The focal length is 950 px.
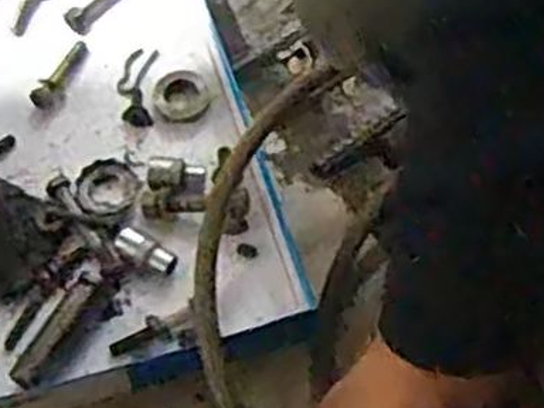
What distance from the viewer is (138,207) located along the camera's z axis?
63.7 centimetres

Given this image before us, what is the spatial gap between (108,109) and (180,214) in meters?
0.108

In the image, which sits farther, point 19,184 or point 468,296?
point 19,184

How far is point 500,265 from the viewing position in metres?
0.399

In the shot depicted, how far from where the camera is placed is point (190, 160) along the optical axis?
65.5 centimetres

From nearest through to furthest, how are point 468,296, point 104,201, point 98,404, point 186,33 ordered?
point 468,296
point 98,404
point 104,201
point 186,33

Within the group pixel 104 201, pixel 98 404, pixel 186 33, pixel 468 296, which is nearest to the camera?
pixel 468 296

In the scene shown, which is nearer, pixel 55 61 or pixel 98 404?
pixel 98 404

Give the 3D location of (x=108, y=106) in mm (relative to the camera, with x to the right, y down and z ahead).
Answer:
(-118, -70, 685)

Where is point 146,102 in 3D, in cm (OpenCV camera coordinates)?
(-9.1, -7.3, 68.7)

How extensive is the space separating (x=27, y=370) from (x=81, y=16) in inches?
10.96

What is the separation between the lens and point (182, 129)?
2.208ft

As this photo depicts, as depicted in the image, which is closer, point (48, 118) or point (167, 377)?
point (167, 377)

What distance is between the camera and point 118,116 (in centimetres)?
68.0

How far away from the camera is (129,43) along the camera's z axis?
28.00 inches

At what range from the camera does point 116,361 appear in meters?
0.585

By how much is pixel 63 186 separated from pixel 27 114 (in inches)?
2.65

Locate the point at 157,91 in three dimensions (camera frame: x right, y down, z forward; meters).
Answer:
(-0.083, -0.082, 0.692)

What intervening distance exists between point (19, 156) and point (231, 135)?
0.149 meters

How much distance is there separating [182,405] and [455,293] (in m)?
0.235

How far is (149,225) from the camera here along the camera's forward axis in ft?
2.056

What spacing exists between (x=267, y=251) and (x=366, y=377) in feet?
0.647

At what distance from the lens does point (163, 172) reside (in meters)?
0.652
